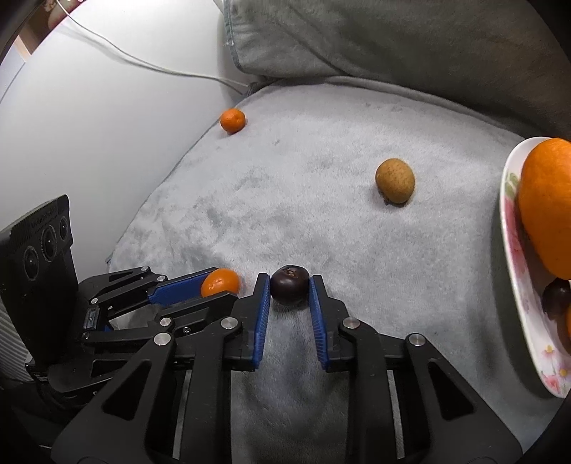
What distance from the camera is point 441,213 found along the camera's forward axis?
4.57 inches

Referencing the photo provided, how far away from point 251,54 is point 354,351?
0.376 meters

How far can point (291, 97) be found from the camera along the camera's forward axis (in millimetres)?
279

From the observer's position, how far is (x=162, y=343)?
0.061m

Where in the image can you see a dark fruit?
(555, 296)

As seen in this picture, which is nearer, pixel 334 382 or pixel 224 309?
pixel 334 382

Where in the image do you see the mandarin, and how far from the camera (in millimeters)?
[220, 282], 135 millimeters

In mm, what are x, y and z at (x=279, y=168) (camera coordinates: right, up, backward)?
(-7, 55, -207)

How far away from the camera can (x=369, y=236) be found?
134 millimetres

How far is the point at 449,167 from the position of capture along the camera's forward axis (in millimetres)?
127

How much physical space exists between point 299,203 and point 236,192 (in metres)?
0.076

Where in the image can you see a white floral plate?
[514,271]

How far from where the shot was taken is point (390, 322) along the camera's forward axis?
0.101 metres

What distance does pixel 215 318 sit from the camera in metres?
0.123

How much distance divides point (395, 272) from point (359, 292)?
0.024m

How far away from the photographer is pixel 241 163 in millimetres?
239

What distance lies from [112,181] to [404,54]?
43.5cm

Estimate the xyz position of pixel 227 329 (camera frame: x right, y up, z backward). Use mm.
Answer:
(-22, -39, -73)

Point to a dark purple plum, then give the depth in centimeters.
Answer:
(289,289), 11.7 centimeters

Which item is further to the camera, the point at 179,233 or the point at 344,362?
the point at 179,233

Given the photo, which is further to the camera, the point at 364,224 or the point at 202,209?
the point at 202,209
